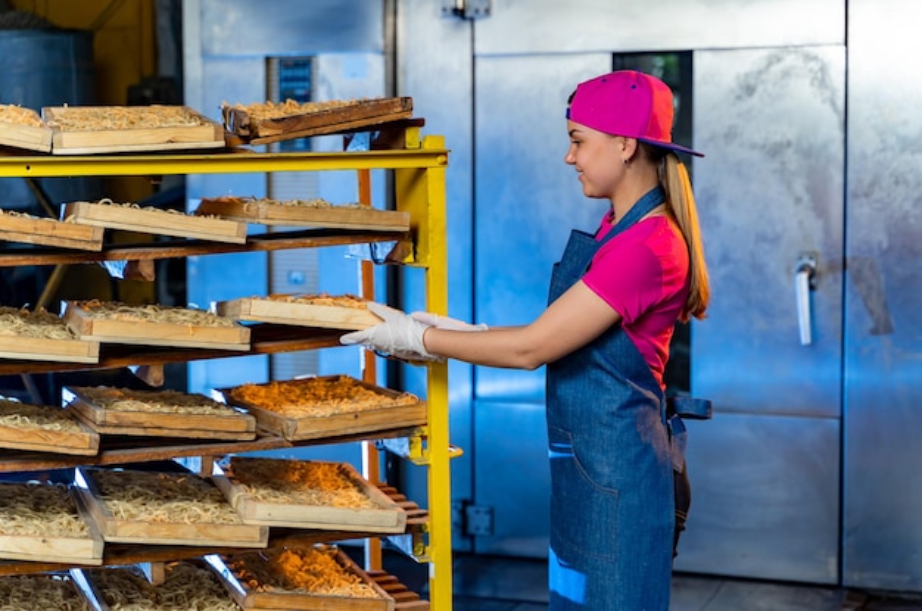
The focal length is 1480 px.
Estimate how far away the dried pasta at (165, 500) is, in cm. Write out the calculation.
Endpoints: (94, 495), (227, 501)
Real span ≈ 34.2 cm
Apparent span = √((227 − 94)² + (501 − 495)²) = 133 px
Distance from the camera = focal length × real span ÷ apparent span = 1480 × 34.2 ÷ 133 = 380.6 cm
